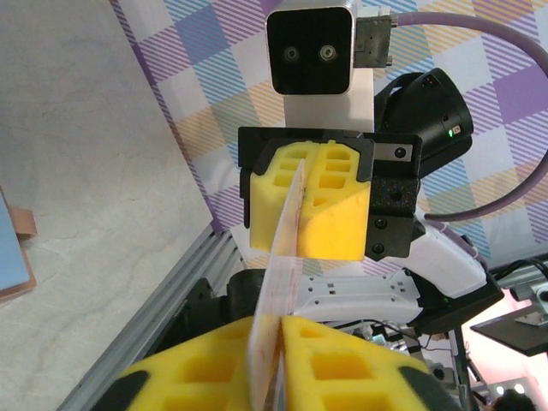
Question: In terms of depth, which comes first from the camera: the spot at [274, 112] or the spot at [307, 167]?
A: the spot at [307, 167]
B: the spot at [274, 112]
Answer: A

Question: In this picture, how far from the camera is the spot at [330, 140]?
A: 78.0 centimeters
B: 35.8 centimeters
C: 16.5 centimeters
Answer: C

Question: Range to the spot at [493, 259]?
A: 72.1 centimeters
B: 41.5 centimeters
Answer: A

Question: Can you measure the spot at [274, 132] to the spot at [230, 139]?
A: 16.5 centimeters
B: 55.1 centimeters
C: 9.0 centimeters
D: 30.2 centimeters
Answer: B

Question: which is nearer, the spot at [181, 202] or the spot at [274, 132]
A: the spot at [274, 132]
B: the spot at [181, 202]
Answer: A

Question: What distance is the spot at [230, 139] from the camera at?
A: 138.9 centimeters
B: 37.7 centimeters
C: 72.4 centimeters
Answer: C

